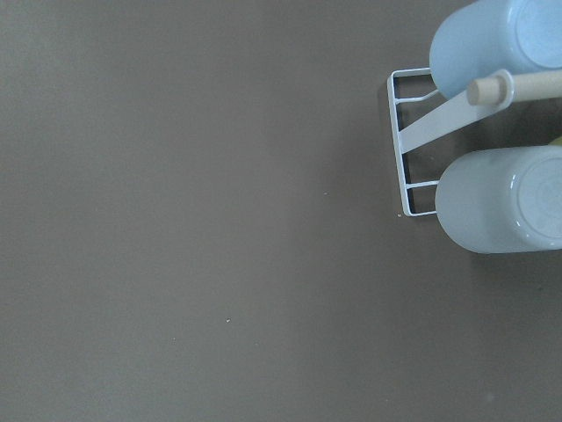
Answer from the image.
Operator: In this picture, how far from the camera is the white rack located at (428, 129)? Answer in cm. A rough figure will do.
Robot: 30
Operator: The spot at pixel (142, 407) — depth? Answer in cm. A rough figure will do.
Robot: 37
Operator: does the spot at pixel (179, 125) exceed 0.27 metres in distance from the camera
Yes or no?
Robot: Yes
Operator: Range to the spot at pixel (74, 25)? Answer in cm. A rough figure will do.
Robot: 37
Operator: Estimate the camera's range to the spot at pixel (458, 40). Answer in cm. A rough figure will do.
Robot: 26
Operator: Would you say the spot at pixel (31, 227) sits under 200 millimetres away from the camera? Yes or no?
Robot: No
